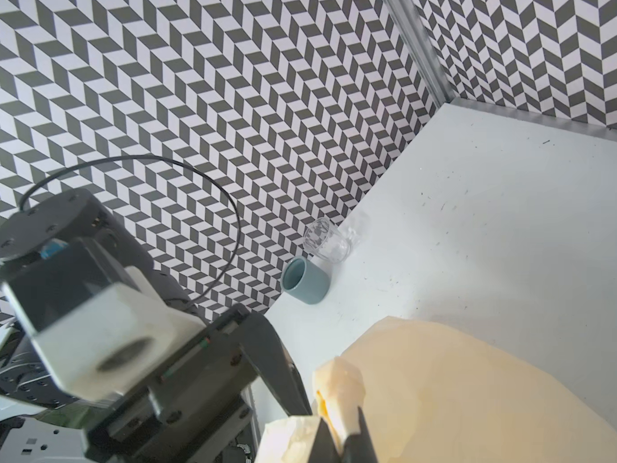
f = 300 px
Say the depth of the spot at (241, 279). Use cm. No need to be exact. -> About 74 cm
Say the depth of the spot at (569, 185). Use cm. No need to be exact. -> About 40 cm
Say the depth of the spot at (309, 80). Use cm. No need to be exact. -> About 57 cm
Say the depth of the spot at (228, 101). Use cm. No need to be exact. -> About 54 cm
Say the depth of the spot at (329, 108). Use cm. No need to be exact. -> About 61 cm
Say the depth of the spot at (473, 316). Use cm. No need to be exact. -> About 39 cm
